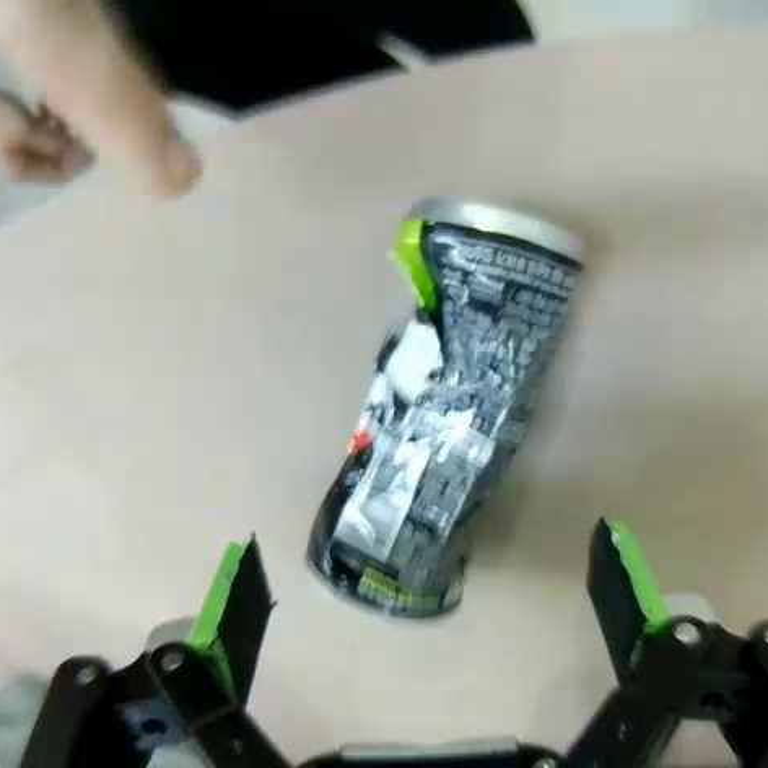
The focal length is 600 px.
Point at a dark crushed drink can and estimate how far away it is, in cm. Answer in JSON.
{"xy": [493, 272], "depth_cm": 13.8}
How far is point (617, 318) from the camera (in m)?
0.172
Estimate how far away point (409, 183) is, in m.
0.192
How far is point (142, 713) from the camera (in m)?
0.088
